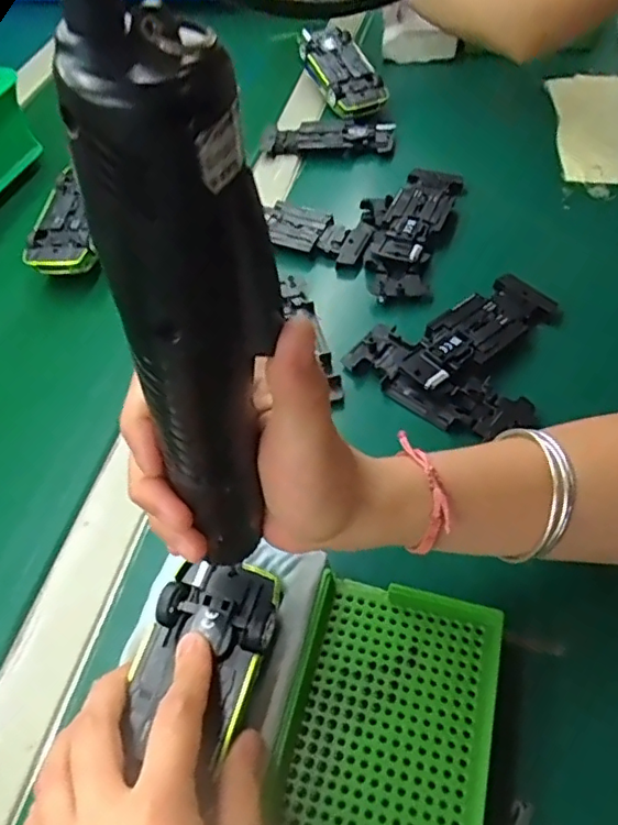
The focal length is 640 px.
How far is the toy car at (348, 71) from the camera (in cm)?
65.8
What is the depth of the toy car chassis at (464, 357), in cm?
44.1
